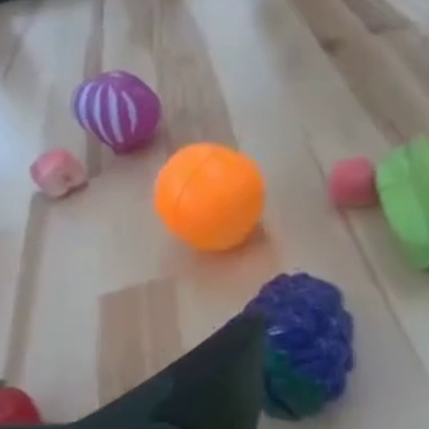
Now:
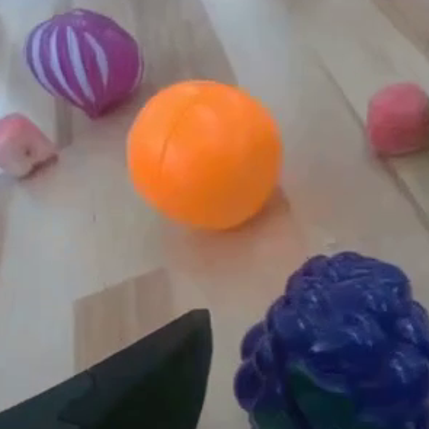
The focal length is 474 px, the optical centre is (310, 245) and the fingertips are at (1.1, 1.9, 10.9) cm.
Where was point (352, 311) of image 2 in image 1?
[299, 308]
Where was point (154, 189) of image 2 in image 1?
[172, 221]
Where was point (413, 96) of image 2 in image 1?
[363, 167]
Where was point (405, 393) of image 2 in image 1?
[325, 361]
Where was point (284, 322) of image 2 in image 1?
[255, 313]
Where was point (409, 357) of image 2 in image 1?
[331, 338]
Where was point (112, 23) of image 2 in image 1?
[142, 83]
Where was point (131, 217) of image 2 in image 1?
[145, 236]
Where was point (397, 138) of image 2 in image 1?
[348, 196]
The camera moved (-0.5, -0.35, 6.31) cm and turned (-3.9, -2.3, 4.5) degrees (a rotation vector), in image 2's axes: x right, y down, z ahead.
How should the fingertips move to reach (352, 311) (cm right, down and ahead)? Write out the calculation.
In image 1: (299, 308)
Lens distortion: small
Without the rotation = (299, 308) rotated by (3.9, 2.3, -4.5) degrees = (322, 275)
Parallax in y = 275 - 311 = -36 px
Pixels from centre = 275 - 245 = 30 px
Depth = (focal length * move down - pixels from centre * move ahead) / parallax = (474 * (-0.35) - 30 * 6.31) / (-36) = (-165.9 - 189.3) / (-36) = -355.2 / (-36) = 9.9 cm
Right of the camera = (x - centre x) * depth / focal length = (352 - 310) * 9.9 / 474 = 0.9 cm
Down from the camera = (y - centre y) * depth / focal length = (311 - 245) * 9.9 / 474 = 1.4 cm
Offset = (right, down, depth) - fingertips = (0.9, 1.4, 9.9) - (1.1, 1.9, 10.9) = (-0.2, -0.5, -1.0) cm
Between the fingers? yes
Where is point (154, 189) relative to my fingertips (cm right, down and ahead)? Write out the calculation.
In image 1: (172, 221)
Lens distortion: small
Without the rotation = (172, 221) rotated by (3.9, 2.3, -4.5) degrees = (189, 199)
Parallax in x = 189 - 154 = 35 px
Pixels from centre = 189 - 310 = -121 px
Depth = (focal length * move right - pixels from centre * move ahead) / parallax = (474 * (-0.5) - (-121) * 6.31) / 35 = (-237 - (-763.51)) / 35 = 526.51 / 35 = 15.0 cm
Right of the camera = (x - centre x) * depth / focal length = (154 - 310) * 15.0 / 474 = -4.9 cm
Down from the camera = (y - centre y) * depth / focal length = (189 - 245) * 15.0 / 474 = -1.8 cm
Offset = (right, down, depth) - fingertips = (-4.9, -1.8, 15.0) - (1.1, 1.9, 10.9) = (-6.0, -3.7, 4.1) cm
Between the fingers? no
